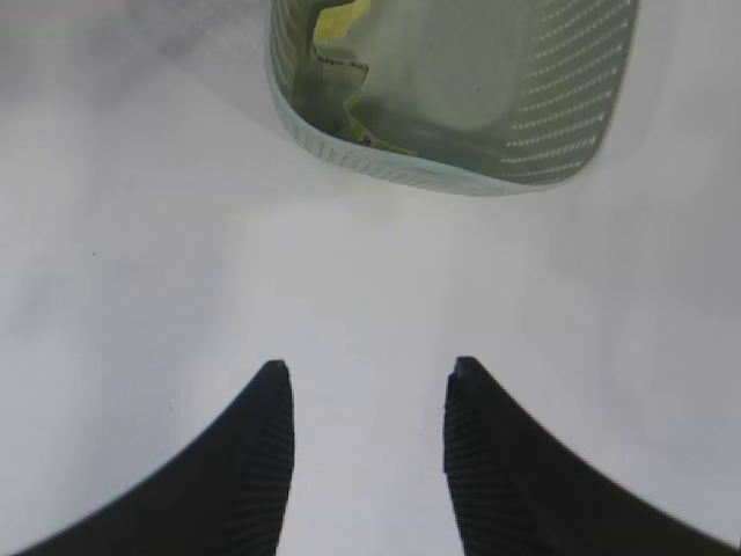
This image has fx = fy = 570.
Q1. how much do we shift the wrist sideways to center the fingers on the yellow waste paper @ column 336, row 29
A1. Left 1.2 centimetres

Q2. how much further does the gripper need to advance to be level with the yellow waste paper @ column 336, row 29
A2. Approx. 23.5 centimetres

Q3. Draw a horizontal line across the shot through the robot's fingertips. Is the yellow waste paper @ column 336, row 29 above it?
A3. Yes

